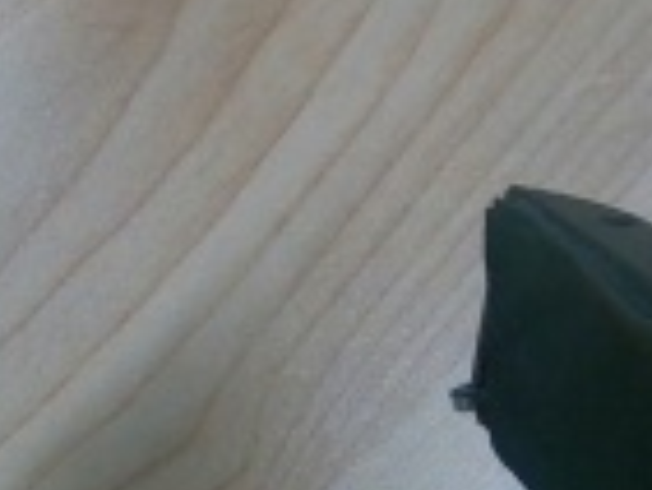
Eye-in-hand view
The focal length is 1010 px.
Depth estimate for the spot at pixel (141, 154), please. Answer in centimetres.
approximately 15.9 centimetres
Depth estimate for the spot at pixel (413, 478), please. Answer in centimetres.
approximately 15.5 centimetres
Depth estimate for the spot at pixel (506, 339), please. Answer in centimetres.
approximately 10.8 centimetres
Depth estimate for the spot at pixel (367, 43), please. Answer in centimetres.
approximately 17.2 centimetres
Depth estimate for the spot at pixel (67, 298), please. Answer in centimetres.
approximately 15.0 centimetres
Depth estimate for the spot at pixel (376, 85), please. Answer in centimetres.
approximately 17.0 centimetres
